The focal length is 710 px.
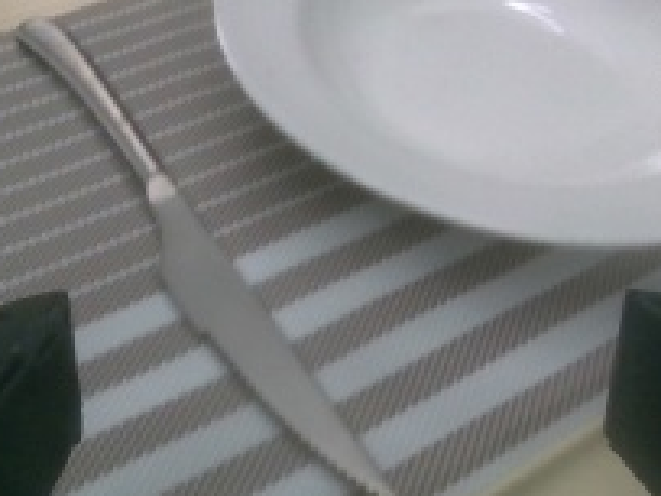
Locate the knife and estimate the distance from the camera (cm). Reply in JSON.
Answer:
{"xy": [196, 264], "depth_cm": 21.1}

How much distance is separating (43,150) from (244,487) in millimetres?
139

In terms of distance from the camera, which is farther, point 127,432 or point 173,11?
point 173,11

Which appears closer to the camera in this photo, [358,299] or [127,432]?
[127,432]

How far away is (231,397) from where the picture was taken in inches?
7.40

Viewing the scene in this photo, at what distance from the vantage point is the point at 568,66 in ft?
0.93

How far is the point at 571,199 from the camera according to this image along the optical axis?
207 millimetres

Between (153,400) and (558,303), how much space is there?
0.404ft

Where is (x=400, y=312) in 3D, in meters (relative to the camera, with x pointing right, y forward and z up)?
(0.020, 0.209, -0.019)

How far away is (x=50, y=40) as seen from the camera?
0.27 m

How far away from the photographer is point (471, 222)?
188mm

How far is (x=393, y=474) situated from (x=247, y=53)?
13.6 centimetres

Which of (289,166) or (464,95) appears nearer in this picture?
(289,166)

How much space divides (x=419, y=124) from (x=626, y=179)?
7.0 centimetres

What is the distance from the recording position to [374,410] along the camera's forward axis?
0.19 metres

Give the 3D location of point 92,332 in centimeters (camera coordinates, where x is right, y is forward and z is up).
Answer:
(-6.8, 19.6, -2.4)

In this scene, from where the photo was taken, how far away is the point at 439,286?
21.7cm

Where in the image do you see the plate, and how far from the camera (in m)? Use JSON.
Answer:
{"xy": [526, 56], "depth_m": 0.284}

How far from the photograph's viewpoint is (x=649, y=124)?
25.8 centimetres
